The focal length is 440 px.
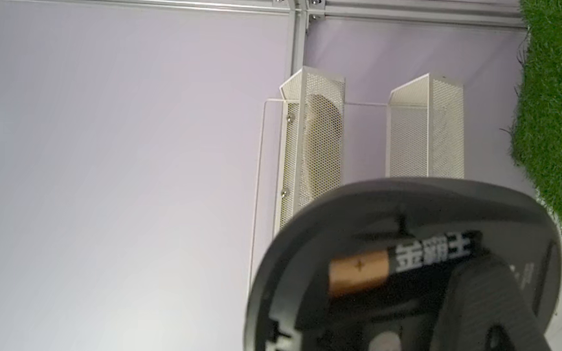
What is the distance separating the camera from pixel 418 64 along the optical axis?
0.724 meters

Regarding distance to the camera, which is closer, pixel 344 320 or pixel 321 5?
pixel 344 320

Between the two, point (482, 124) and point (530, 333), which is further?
point (482, 124)

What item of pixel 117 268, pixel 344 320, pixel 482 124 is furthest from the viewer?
pixel 117 268

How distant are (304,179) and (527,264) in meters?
0.453

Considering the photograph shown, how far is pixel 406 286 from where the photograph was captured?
10.5 centimetres

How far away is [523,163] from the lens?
2.082ft

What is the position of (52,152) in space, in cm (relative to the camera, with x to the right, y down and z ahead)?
(-36.3, -3.9, 79.4)

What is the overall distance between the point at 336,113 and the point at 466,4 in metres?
0.322

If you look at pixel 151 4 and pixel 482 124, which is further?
pixel 151 4

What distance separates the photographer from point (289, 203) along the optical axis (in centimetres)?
70.4

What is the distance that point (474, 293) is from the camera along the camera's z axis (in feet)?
0.330

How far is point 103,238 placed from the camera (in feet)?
2.507

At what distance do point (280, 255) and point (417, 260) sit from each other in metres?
0.035

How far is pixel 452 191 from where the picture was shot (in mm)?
105

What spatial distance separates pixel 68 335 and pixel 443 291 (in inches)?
30.25

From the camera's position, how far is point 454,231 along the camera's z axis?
0.104 meters

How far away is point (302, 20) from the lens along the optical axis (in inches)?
28.92

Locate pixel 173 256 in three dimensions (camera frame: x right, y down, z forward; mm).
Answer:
(-161, 117, 742)

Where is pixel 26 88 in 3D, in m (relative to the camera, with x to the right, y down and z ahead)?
(-0.413, -0.140, 0.813)

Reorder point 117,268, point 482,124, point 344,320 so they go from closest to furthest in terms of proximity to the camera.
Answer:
point 344,320
point 482,124
point 117,268

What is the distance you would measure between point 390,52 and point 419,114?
6.74 inches

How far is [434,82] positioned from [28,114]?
26.17 inches
